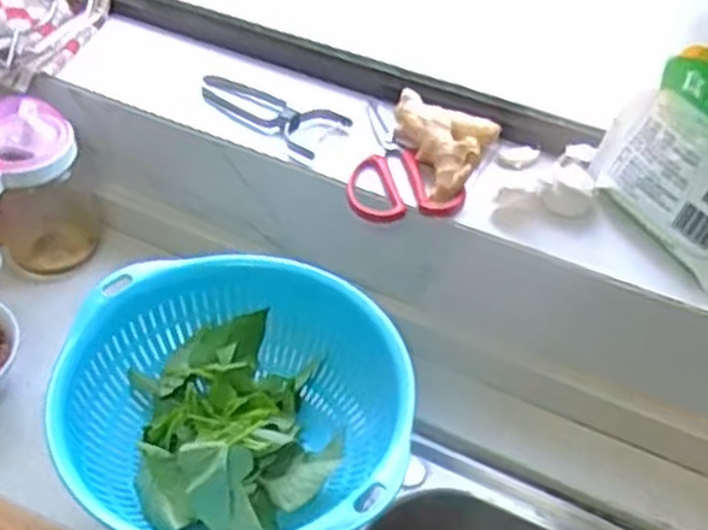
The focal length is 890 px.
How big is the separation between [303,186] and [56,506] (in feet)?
1.05

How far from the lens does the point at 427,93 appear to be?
2.448ft

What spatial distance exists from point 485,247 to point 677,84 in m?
0.18

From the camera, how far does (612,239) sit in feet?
2.17

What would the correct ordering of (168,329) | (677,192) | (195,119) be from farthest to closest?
(195,119)
(168,329)
(677,192)

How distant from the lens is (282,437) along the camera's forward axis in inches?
25.26

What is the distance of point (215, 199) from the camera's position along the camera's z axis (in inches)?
31.46

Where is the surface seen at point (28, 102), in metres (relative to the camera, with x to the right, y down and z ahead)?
(-0.279, -0.139, 0.762)

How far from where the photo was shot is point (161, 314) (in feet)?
2.28

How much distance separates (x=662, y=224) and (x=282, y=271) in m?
0.28

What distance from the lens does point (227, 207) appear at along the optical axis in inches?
31.27

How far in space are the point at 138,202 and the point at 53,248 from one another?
0.09m

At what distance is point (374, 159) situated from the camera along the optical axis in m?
0.72

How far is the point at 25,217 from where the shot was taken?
81.5 cm

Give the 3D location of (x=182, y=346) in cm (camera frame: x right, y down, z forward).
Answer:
(-13.7, 6.5, 71.0)

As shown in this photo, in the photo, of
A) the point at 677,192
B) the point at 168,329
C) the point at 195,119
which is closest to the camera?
the point at 677,192

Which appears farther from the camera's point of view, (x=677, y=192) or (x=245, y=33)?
(x=245, y=33)

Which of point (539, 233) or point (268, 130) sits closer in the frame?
point (539, 233)

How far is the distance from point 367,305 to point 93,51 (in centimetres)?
38.4

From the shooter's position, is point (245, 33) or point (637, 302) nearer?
point (637, 302)

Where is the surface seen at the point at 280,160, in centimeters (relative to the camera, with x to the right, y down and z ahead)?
(-6.0, -8.5, 73.2)

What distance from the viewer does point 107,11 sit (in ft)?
2.82

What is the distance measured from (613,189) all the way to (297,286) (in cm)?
25.1
